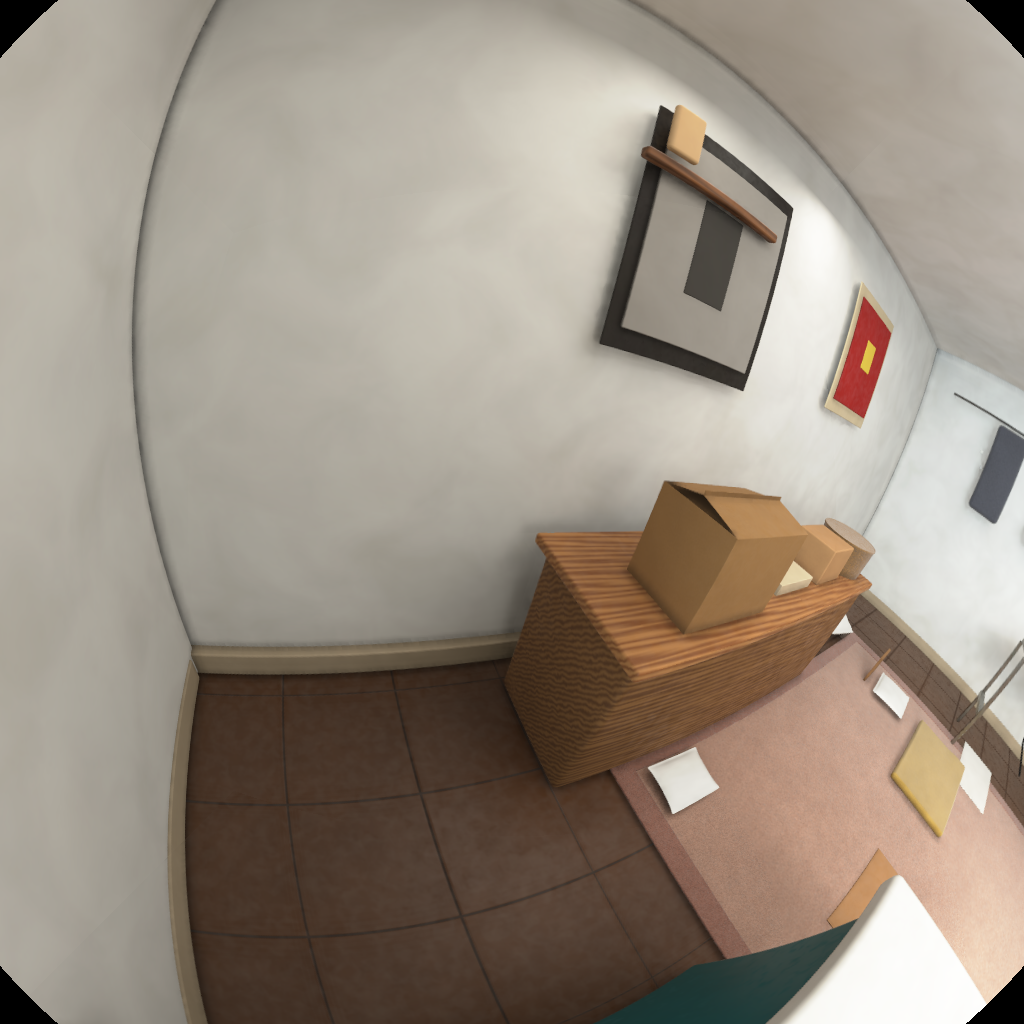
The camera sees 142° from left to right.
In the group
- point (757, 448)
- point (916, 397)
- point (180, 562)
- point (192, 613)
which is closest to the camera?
point (180, 562)

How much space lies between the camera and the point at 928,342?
2.087 metres

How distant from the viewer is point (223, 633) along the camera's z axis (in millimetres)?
1232

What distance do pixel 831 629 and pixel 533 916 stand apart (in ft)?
6.601

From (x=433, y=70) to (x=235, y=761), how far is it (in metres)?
2.132

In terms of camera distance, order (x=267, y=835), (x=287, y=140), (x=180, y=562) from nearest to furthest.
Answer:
(x=287, y=140)
(x=267, y=835)
(x=180, y=562)

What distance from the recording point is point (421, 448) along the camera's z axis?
1.178 m

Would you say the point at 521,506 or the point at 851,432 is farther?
the point at 851,432

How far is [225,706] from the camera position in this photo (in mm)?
1154

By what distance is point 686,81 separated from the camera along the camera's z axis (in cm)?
74.0

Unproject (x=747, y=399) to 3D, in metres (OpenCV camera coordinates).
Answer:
(1.029, -0.492, 1.556)

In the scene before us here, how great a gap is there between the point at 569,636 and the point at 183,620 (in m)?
1.376

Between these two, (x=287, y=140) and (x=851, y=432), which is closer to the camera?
(x=287, y=140)

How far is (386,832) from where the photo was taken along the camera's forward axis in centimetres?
96.9

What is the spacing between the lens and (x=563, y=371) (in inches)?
47.52

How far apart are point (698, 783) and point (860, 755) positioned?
1.227 metres

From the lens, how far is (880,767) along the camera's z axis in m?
1.312

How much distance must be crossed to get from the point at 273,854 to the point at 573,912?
36.22 inches

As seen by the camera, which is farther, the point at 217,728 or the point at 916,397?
the point at 916,397

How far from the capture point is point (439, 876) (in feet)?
2.885

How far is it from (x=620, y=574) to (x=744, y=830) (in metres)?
1.211

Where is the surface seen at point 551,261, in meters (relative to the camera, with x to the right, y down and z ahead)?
(0.111, -0.703, 1.008)

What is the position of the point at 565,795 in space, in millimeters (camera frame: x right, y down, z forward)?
(191, 1010, 1222)
